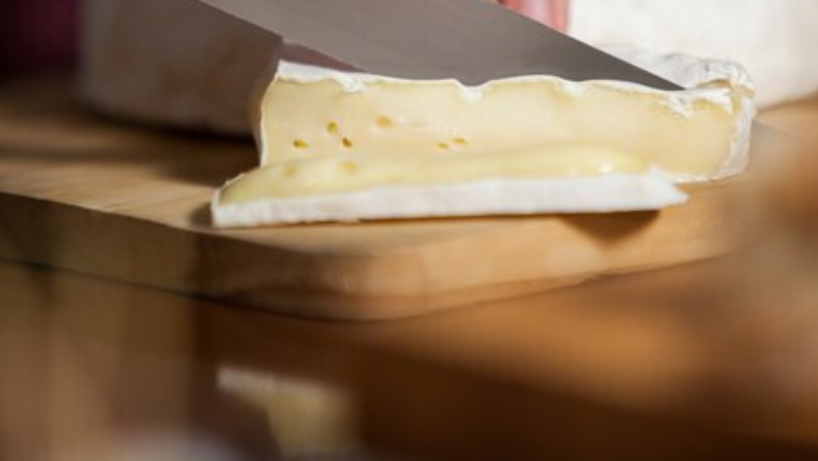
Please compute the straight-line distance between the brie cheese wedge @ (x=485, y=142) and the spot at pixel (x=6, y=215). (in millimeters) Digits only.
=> 94
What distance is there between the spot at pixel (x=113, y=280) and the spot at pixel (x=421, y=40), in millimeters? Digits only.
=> 74
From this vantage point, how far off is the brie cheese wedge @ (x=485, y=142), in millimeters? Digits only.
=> 458
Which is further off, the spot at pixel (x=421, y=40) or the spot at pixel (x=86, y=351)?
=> spot at pixel (x=421, y=40)
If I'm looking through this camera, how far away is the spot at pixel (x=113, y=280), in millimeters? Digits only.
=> 455
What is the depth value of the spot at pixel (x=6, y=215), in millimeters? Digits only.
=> 472
